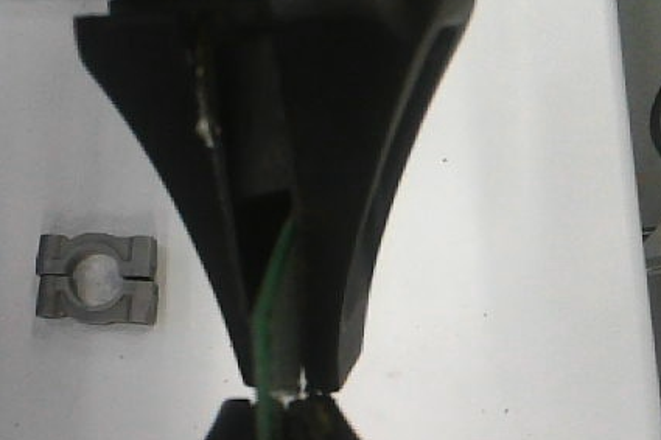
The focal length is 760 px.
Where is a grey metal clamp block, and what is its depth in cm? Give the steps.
Pixel: (59, 254)
Endpoints: (41, 279), (153, 279)
Size in the image = 153 - 41 = 112 px
Actual size: about 4.9 cm
Distance = focal length * actual size / size in the image = 760 * 4.9 / 112 = 33.3 cm
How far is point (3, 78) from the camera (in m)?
0.37
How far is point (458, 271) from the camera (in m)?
0.34
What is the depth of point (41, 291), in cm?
33.6
